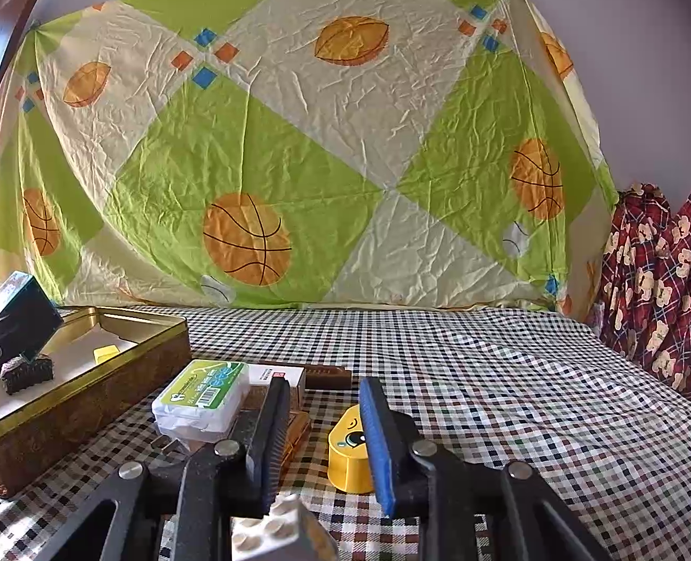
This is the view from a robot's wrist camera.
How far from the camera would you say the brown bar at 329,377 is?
0.29 m
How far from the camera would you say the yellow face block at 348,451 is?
0.16 m
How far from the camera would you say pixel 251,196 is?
0.50 m
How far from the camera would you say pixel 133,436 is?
0.19 m
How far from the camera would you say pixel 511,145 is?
0.51 m
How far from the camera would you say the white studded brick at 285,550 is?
0.08 m
